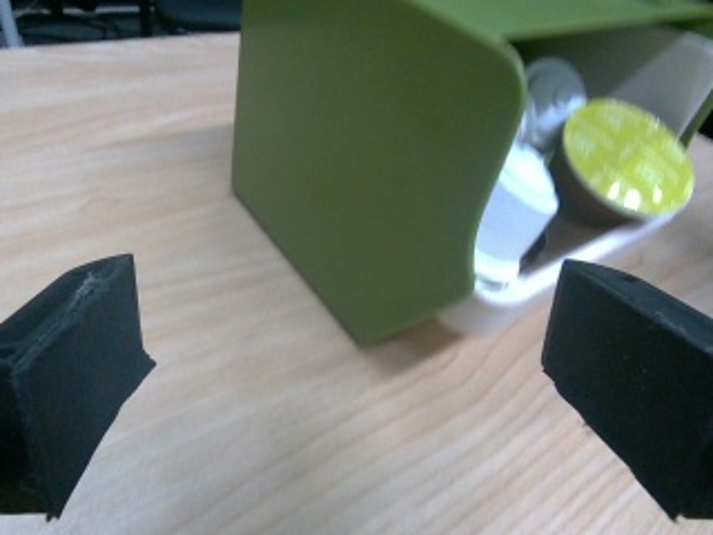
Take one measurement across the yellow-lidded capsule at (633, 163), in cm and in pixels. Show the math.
True size ≈ 5.1 cm
Endpoints: (579, 109), (678, 208)
Apparent size = sqrt((678 - 579)^2 + (208 - 109)^2) = 140 px
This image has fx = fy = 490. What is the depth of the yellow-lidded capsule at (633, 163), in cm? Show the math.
Distance = focal length * true size / apparent size = 490 * 5.1 / 140 = 17.9 cm
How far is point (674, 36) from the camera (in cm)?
18.9
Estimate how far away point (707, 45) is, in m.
0.184
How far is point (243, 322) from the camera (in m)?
0.207
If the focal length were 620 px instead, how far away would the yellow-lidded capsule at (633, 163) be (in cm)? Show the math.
Distance = focal length * true size / apparent size = 620 * 5.1 / 140 = 22.6 cm
